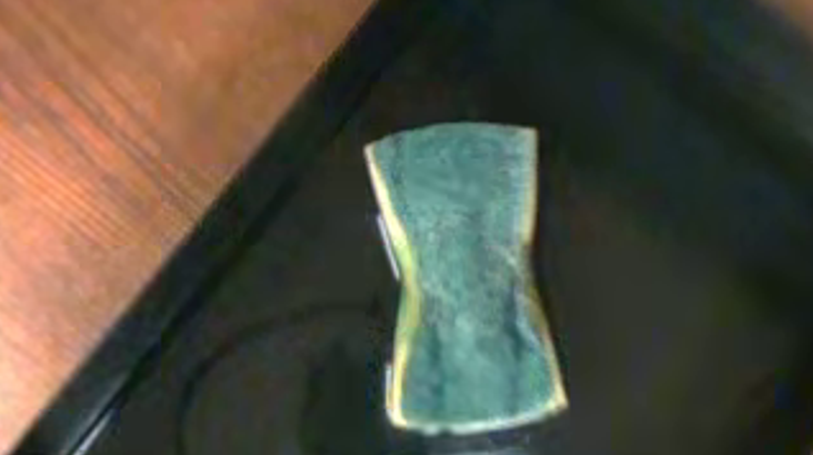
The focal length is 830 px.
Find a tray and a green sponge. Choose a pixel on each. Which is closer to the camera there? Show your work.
Tray: pixel (752, 198), depth ~ 29.1 cm
Green sponge: pixel (474, 377), depth ~ 25.2 cm
Comparison: 25.2 < 29.1
Closer: green sponge
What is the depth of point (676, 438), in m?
0.281
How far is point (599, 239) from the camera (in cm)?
28.6
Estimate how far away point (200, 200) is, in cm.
27.9
